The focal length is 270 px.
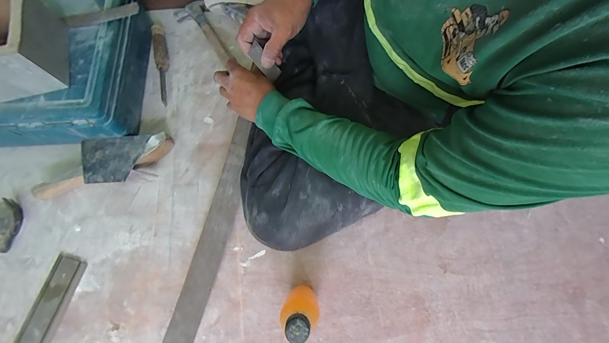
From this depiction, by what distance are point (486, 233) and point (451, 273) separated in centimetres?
10.8

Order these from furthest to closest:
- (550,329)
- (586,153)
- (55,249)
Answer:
(55,249) > (550,329) > (586,153)

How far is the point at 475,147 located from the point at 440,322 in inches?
15.74

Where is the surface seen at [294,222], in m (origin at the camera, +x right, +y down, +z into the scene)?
(-0.016, 0.077, 0.402)

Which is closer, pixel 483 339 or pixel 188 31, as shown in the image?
pixel 483 339

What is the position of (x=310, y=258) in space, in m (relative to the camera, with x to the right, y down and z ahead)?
(0.011, 0.166, 0.510)

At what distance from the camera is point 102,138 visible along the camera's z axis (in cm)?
54.4

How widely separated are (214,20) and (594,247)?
3.150 feet

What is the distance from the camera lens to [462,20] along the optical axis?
0.740 ft

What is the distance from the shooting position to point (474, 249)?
513mm

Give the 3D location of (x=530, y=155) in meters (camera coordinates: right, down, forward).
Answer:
(0.151, -0.011, 0.178)

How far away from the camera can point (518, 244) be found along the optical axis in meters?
0.513

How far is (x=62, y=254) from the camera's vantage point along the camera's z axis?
0.514m

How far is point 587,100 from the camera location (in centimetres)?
14.1

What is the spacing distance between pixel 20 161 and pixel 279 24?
0.633m

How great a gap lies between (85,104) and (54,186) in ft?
0.603

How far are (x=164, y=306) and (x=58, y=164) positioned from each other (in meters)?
0.382

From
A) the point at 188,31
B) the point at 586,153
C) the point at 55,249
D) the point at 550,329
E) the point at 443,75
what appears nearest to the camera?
the point at 586,153

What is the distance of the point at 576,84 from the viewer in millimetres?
144

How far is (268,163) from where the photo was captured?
1.433 ft

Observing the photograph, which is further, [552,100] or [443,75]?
[443,75]

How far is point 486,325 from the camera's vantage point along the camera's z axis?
0.475 meters

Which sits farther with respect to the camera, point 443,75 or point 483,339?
point 483,339
